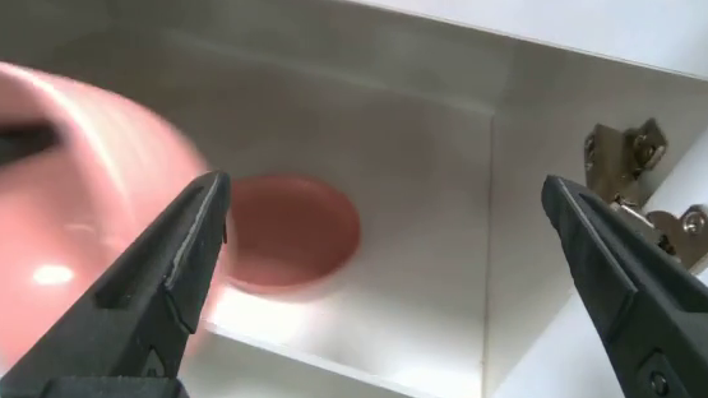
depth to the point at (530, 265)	333 millimeters
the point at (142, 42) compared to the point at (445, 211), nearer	the point at (445, 211)
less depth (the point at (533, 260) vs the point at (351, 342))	the point at (533, 260)
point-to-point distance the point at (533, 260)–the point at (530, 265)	6 millimeters
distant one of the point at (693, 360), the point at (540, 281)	the point at (540, 281)
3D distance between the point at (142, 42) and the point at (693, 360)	829 millimeters
